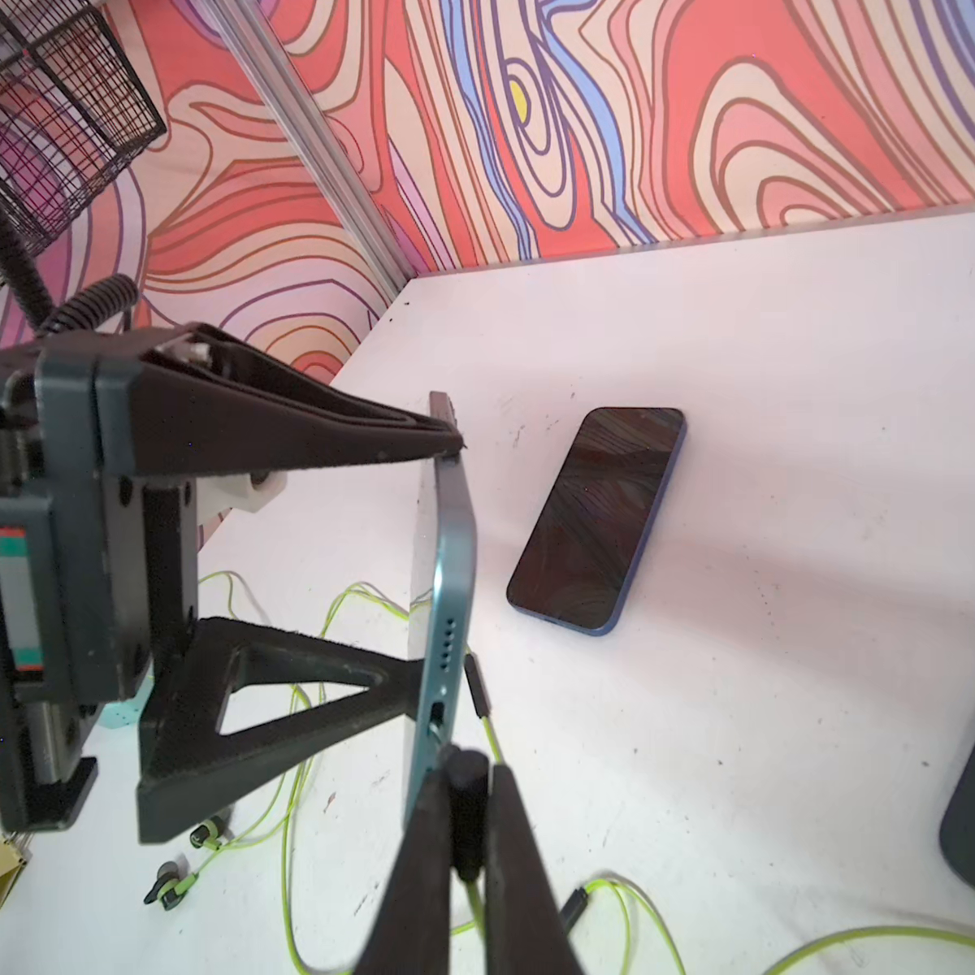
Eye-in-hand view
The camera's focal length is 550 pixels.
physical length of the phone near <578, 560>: 151 millimeters
